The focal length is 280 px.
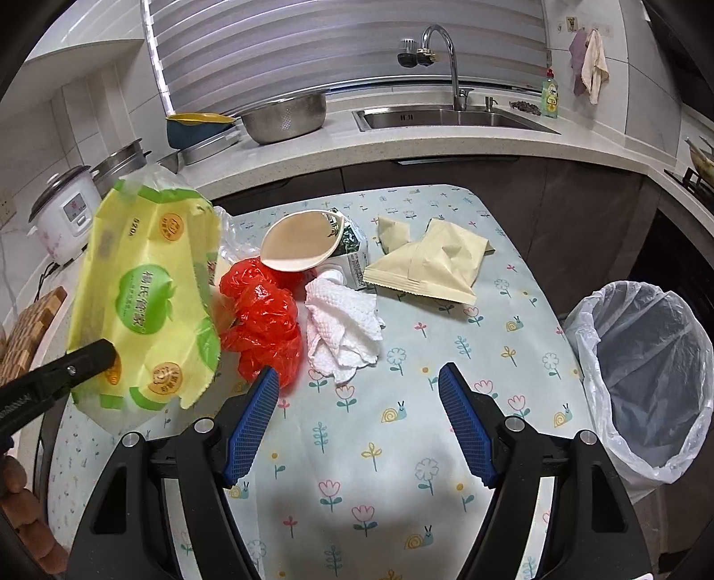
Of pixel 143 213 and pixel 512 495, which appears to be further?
pixel 143 213

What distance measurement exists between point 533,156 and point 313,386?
65.8 cm

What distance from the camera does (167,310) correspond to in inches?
4.85

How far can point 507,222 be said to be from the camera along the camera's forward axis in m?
0.635

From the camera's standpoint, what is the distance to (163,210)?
0.126 m

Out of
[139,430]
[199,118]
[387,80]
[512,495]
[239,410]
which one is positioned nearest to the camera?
[512,495]

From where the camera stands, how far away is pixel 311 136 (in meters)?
0.603

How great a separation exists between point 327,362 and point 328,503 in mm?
118

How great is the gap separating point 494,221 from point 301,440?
363 millimetres

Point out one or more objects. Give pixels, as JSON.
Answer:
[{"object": "white-lined bin", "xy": [647, 357]}]

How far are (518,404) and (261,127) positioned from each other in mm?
779

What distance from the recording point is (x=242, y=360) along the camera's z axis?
0.710 feet

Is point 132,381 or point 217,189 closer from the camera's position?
point 132,381

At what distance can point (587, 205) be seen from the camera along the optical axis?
0.586 meters

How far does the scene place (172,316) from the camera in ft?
0.409

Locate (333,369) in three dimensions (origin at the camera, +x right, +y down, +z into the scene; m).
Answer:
(-0.021, 0.058, 0.226)

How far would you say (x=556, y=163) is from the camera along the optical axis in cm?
50.1

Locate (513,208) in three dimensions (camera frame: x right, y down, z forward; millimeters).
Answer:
(396, -234, 605)
